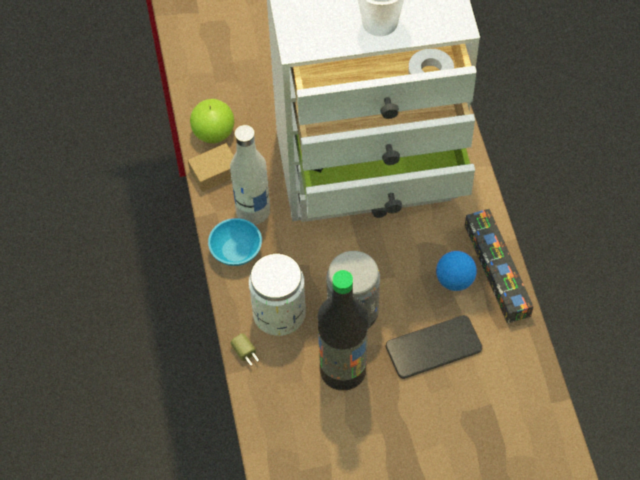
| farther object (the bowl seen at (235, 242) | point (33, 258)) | Point (33, 258). |
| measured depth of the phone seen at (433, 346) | 2.2 meters. |
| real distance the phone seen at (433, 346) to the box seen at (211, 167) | 0.5 meters. |
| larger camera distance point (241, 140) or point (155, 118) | Point (155, 118). |
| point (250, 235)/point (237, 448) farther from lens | Point (237, 448). |
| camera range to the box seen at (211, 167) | 2.3 meters. |
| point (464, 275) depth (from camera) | 2.2 meters. |
